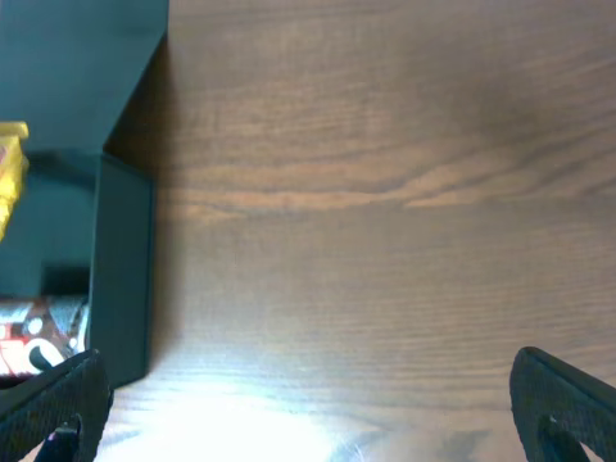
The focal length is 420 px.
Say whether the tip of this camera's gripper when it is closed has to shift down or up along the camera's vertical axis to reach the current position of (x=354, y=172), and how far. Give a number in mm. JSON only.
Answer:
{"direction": "up", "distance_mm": 85}

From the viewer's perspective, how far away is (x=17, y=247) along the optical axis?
15.63 inches

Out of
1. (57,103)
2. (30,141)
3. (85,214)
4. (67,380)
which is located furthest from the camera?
(85,214)

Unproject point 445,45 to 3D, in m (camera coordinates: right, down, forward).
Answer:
(0.125, -0.167, 0.374)

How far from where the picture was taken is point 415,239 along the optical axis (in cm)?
34.8

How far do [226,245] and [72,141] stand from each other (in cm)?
14.7

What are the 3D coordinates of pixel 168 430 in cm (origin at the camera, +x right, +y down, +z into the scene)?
(-11.8, 16.9, 35.0)

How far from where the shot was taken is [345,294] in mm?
349

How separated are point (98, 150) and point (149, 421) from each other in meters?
0.23

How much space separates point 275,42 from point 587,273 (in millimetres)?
338

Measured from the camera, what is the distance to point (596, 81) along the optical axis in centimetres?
35.1

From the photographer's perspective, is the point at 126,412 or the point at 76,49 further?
the point at 76,49

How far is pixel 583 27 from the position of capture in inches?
14.17

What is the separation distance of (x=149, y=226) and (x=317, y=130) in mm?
175

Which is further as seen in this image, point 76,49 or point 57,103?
point 76,49

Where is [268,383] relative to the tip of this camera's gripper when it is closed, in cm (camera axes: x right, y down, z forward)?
(-3.1, 9.2, 25.0)

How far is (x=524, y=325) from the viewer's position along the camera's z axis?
326 millimetres

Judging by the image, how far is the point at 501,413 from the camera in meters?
0.32

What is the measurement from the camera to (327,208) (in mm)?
363

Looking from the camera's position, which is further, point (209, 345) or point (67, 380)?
point (209, 345)

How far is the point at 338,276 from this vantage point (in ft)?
1.16

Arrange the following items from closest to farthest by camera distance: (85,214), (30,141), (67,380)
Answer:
(67,380) → (30,141) → (85,214)

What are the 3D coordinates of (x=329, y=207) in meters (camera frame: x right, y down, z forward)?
(0.018, -0.021, 0.363)

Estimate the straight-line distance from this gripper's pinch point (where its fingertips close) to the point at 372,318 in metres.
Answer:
0.26

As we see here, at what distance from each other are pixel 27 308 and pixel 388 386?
29.0 cm

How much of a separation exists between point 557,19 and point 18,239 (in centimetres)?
53.8

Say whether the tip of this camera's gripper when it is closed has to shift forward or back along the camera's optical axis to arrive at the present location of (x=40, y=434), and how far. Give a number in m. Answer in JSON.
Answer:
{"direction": "back", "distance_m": 0.024}
